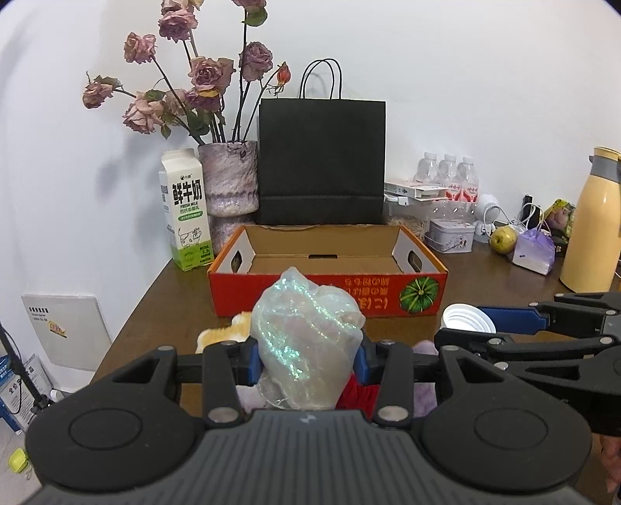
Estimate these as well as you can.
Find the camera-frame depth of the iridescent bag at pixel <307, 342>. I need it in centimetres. 11.0 cm
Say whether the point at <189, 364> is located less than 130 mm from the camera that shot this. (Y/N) Y
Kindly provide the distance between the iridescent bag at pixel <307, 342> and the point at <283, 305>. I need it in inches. 0.7 in
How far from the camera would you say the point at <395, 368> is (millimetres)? 83 mm
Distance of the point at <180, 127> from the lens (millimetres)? 585 mm
